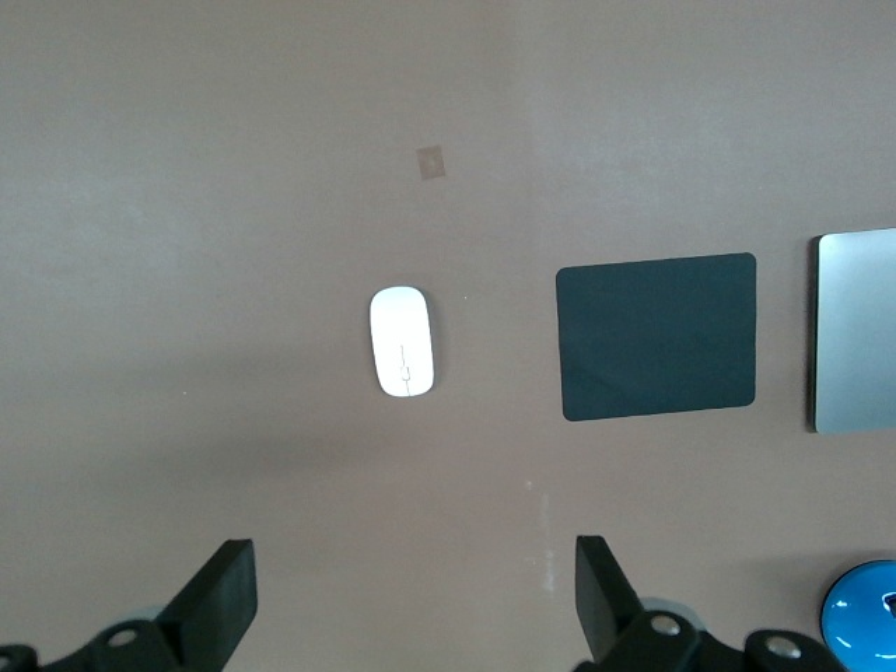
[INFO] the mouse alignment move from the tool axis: Left by 4.1 cm, up by 2.7 cm
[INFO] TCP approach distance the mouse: 38.7 cm
